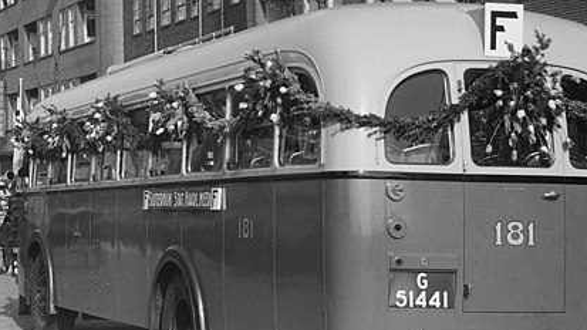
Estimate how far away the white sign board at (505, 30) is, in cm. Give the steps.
Endpoints: (503, 3), (503, 57)
Real size: about 38.4 cm
Apparent size = 57 - 3 = 54 px
Focal length: about 1400 px
Distance = focal length * real size / apparent size = 1400 * 38.4 / 54 = 995.6 cm
